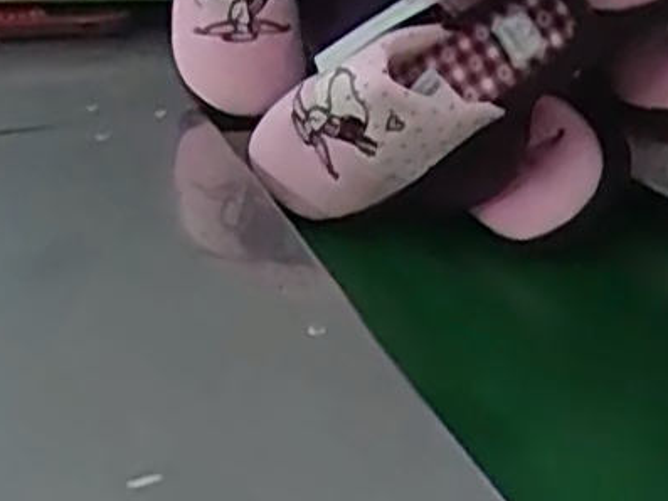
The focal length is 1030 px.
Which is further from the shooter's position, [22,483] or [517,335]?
[517,335]

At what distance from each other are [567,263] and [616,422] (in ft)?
0.401

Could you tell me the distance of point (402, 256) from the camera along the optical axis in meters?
0.728

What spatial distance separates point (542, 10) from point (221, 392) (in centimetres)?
34.2

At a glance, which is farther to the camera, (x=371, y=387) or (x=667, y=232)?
(x=667, y=232)

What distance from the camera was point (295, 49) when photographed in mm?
775

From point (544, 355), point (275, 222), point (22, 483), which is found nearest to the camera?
point (22, 483)

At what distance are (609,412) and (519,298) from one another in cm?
10.7

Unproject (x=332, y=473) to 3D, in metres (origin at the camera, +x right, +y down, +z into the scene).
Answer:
(-0.001, 0.101, 0.468)

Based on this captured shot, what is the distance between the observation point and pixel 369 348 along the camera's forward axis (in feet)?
1.805

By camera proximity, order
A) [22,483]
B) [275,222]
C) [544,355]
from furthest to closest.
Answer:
[544,355] → [275,222] → [22,483]

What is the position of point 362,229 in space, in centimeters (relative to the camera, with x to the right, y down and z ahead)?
(2.0, -1.5, 72.4)

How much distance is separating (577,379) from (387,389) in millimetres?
272

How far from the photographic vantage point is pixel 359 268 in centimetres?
72.3

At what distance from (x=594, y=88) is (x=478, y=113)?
121 mm

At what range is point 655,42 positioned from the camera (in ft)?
2.423

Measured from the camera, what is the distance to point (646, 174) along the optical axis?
0.781 meters

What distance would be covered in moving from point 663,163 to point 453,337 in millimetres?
211

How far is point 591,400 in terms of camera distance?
2.436 ft

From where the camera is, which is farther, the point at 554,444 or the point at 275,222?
the point at 554,444

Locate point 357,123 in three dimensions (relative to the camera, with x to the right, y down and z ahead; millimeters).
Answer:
(16, -83, 674)

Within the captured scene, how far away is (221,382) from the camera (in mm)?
544

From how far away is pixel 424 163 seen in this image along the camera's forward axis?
2.276 feet
